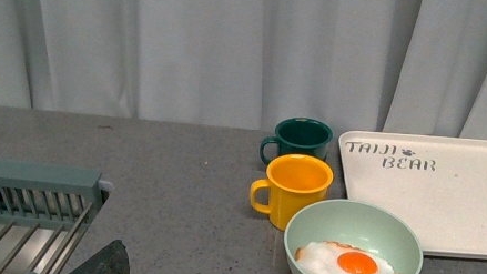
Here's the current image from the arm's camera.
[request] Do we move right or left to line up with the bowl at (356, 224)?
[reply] The answer is right.
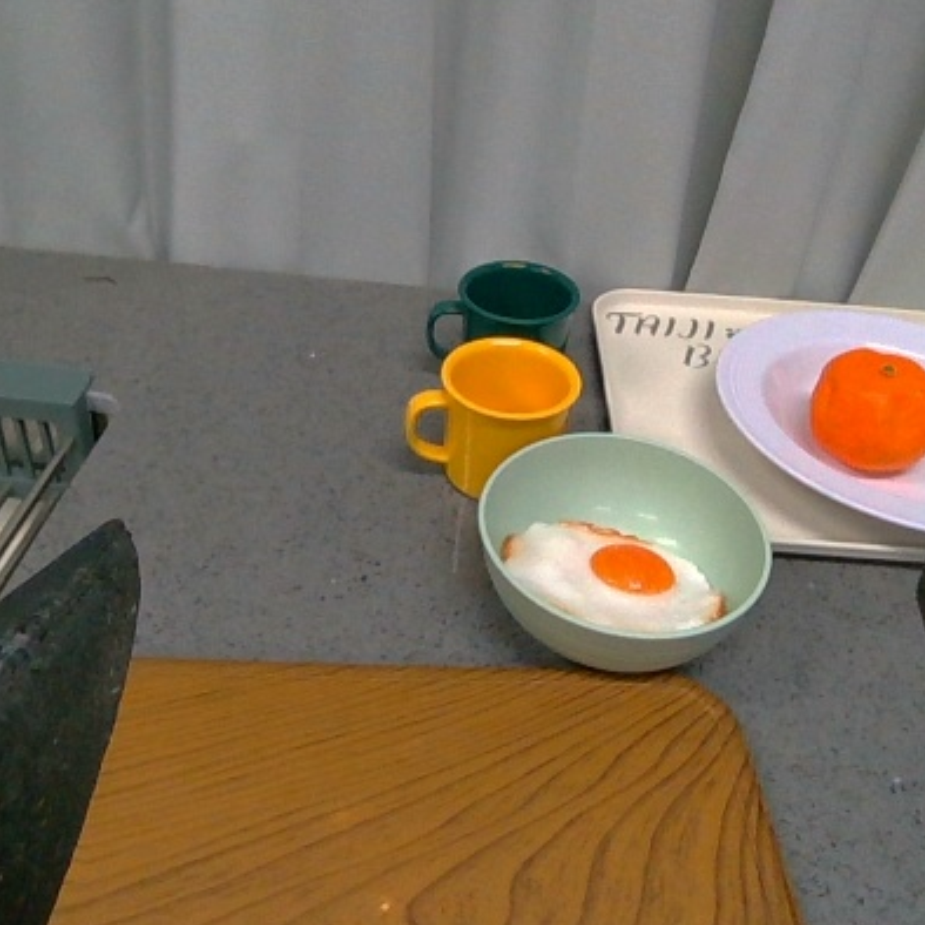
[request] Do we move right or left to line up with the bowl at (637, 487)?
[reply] The answer is right.
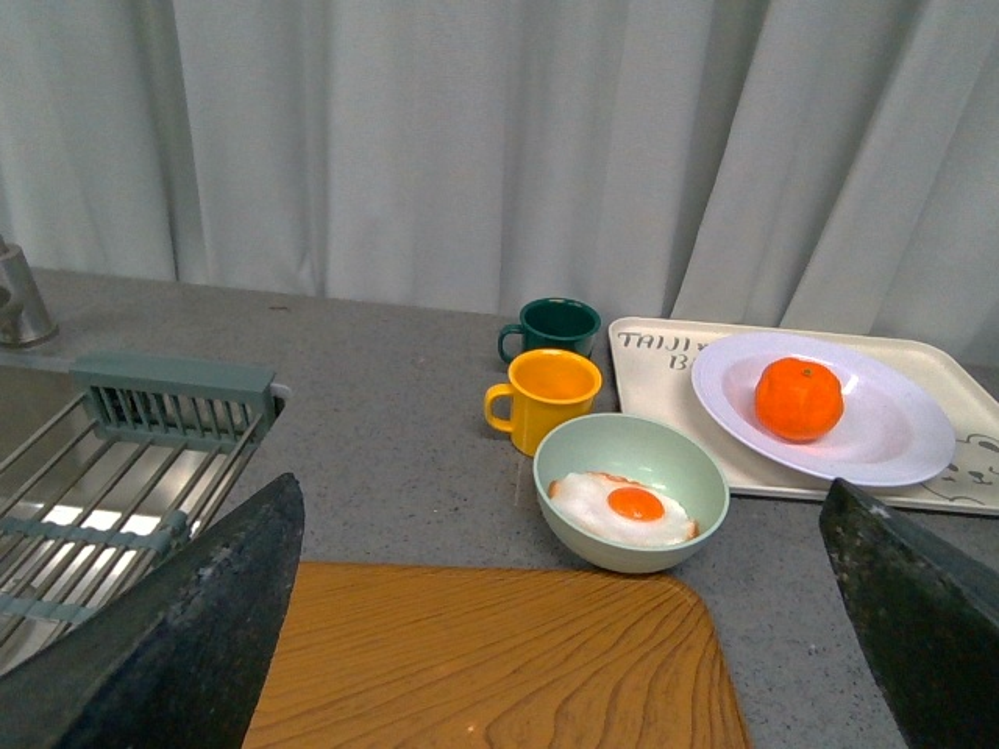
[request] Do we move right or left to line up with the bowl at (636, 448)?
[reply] The answer is right.
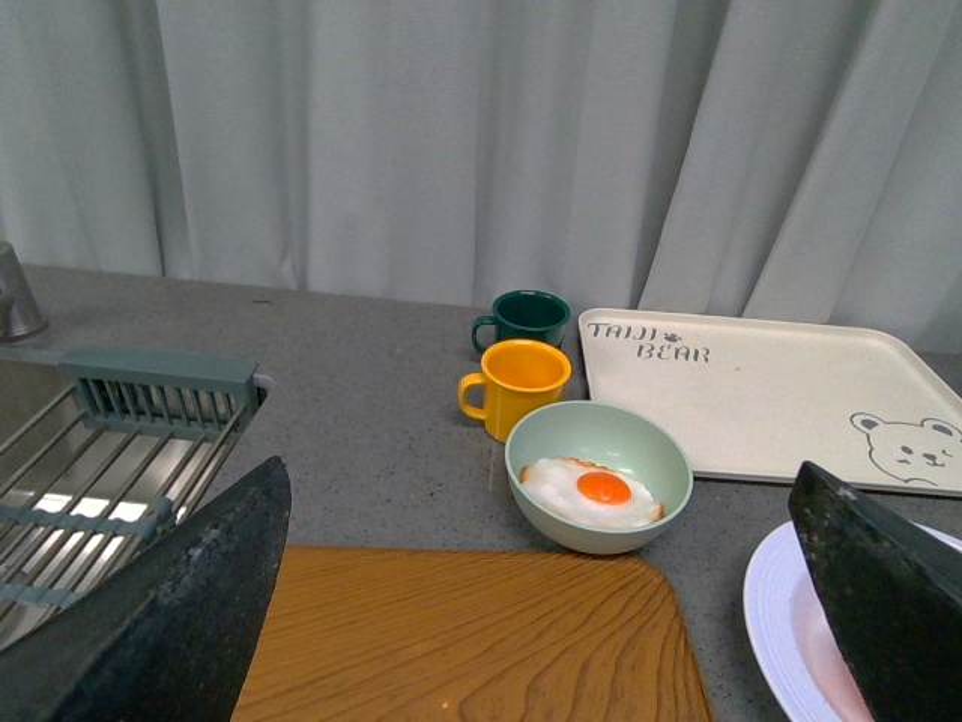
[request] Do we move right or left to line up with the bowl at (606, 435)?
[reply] The answer is right.
